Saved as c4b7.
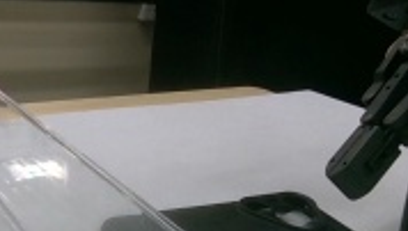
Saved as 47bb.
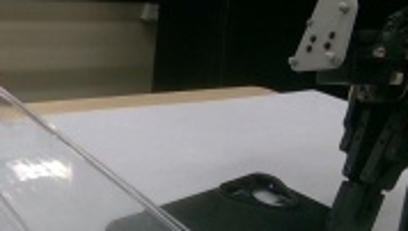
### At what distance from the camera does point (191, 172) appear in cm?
Approximately 41.9 centimetres.

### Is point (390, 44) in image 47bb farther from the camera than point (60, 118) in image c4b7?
No.

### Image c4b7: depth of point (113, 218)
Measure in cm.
Approximately 20.7 centimetres.

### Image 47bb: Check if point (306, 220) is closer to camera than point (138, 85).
Yes.

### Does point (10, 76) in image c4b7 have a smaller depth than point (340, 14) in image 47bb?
No.

